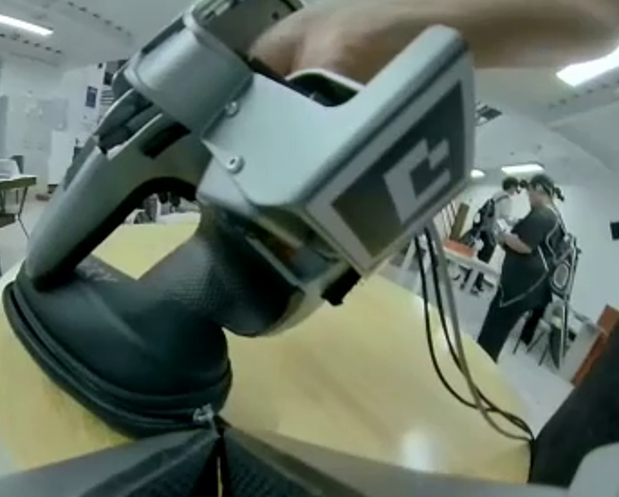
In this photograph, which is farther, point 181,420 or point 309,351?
point 309,351

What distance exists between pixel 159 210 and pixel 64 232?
366.8 cm

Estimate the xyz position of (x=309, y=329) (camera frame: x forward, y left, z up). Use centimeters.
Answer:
(26.5, -0.2, -7.9)

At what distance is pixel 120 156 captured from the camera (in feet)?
0.334

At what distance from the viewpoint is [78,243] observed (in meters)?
0.101

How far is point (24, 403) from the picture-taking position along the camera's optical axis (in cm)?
7.2

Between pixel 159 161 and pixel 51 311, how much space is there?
3.80 inches

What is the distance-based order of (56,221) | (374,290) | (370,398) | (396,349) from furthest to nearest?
1. (374,290)
2. (396,349)
3. (370,398)
4. (56,221)

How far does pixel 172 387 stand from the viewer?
11.0cm

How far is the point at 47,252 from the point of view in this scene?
0.095 metres

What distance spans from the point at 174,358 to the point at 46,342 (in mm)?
71

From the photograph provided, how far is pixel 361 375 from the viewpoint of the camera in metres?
0.224

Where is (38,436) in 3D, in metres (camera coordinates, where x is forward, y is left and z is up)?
(0.064, 0.119, -0.086)

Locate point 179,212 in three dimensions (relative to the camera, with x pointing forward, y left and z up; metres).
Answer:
(3.299, 1.659, 0.523)

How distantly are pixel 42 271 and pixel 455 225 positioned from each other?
252.58 inches

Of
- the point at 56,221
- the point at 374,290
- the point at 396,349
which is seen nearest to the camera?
the point at 56,221

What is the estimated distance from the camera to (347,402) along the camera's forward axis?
186 millimetres

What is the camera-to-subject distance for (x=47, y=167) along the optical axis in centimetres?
332.3

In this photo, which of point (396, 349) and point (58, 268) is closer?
point (58, 268)

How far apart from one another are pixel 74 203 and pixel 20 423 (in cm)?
11.6

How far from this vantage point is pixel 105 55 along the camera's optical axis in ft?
10.760

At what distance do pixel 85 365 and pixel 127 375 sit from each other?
0.91 inches

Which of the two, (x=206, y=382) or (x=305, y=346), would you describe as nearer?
(x=206, y=382)
